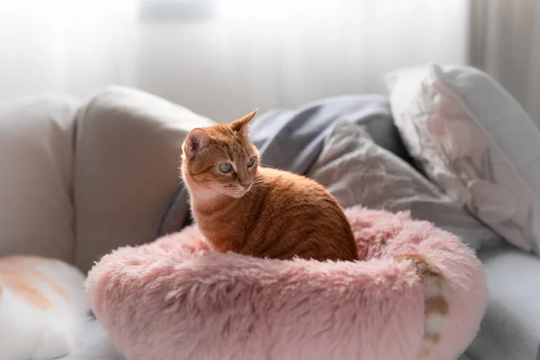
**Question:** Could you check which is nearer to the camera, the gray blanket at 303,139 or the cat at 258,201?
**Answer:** the cat

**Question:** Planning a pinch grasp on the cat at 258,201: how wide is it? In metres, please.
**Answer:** 0.136m

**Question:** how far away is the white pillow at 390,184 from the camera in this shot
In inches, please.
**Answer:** 56.7in

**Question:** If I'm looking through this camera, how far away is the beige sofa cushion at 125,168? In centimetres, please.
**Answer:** 148.9cm

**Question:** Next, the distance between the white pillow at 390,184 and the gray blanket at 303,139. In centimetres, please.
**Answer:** 17.8cm

